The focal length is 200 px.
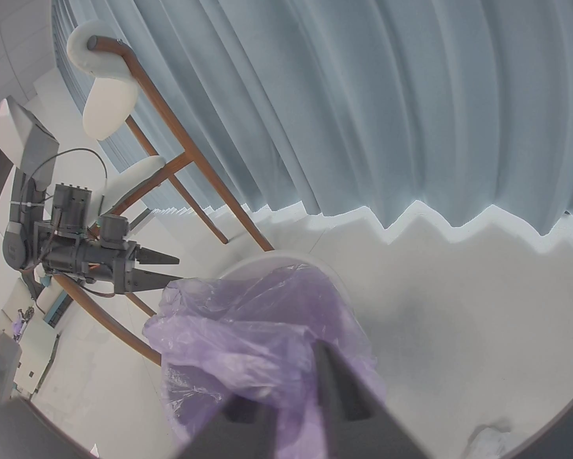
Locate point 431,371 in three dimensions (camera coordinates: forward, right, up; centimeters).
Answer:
(23.3, 23.2, -22.7)

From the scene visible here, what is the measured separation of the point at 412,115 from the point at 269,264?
17.21 inches

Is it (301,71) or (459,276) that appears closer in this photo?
(459,276)

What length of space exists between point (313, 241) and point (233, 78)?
21.88 inches

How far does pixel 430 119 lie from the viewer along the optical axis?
321 millimetres

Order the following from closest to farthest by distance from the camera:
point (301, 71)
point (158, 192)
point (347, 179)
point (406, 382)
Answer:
point (406, 382)
point (301, 71)
point (347, 179)
point (158, 192)

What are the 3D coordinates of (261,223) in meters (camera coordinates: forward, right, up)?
(0.879, -0.109, 0.028)

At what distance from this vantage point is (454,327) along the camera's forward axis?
262 mm

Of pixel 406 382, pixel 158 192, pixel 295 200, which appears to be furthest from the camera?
pixel 158 192

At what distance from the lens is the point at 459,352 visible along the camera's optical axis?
228mm

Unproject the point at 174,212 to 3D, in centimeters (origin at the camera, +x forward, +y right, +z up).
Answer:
(195.3, -114.9, 18.3)

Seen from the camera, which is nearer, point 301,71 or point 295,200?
point 301,71

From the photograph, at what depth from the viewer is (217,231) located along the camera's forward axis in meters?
0.854

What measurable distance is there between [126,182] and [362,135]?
1.540 ft

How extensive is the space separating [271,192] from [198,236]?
23.18 inches

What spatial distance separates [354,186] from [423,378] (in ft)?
1.634

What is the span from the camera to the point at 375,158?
38.9 centimetres

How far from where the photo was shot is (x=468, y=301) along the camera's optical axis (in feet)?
0.912

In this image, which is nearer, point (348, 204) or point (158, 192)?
point (348, 204)

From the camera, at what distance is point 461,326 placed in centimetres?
25.5

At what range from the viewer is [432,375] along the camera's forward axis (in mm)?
227

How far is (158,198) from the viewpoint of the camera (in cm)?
225.4

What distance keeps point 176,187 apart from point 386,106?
723mm
